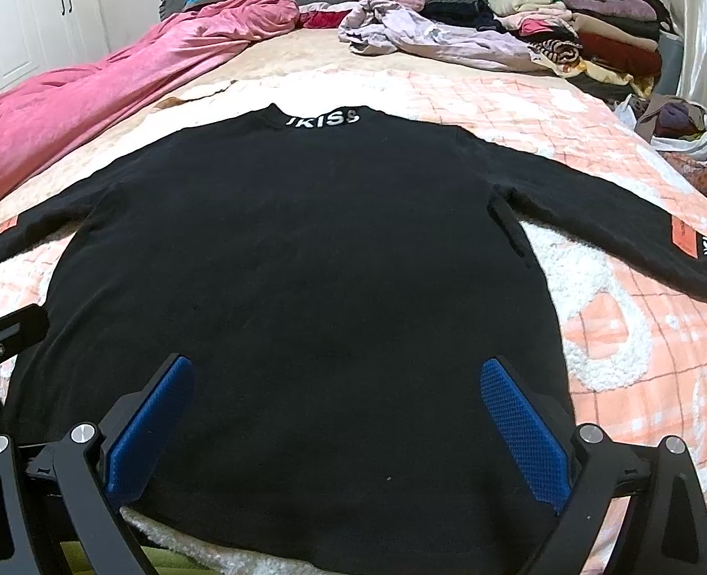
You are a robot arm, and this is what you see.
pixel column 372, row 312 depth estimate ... 0.218 metres
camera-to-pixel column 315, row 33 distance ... 1.251 metres
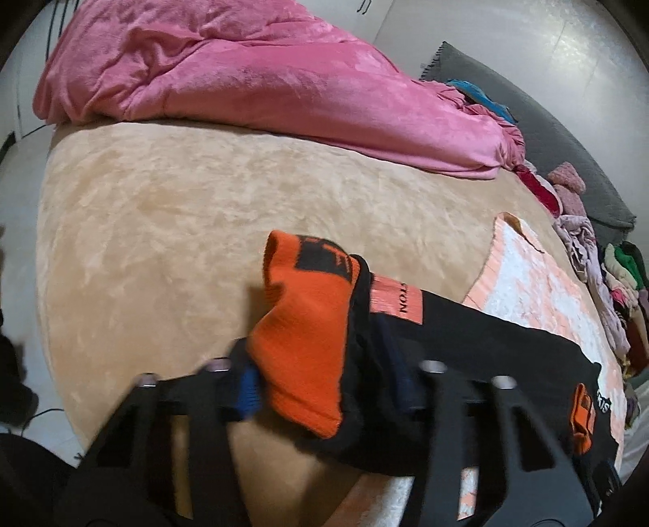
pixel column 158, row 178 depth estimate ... 0.163 metres
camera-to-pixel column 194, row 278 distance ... 0.126 metres
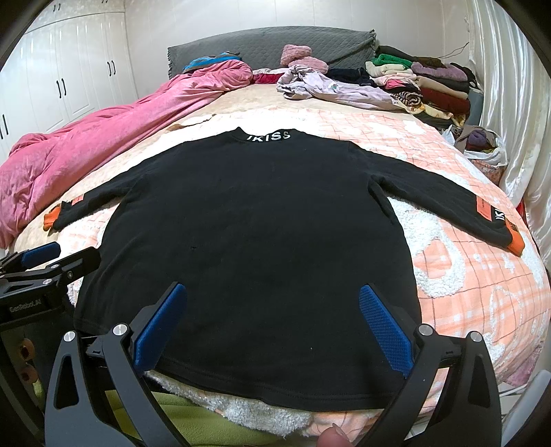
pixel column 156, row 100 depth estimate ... 0.714 metres
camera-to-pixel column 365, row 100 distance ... 0.733 metres
